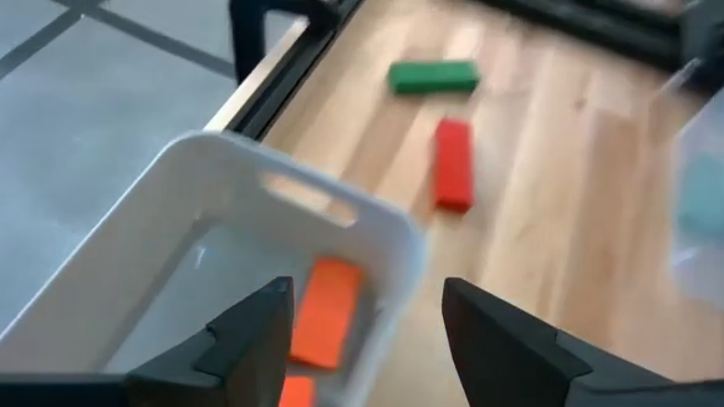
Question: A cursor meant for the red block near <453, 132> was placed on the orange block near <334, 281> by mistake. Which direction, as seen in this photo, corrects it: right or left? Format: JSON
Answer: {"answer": "right"}

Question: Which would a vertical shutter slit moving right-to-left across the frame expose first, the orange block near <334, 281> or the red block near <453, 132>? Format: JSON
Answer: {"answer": "the red block"}

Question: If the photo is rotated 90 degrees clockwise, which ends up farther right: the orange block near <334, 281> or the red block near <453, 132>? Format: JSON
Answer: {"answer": "the red block"}

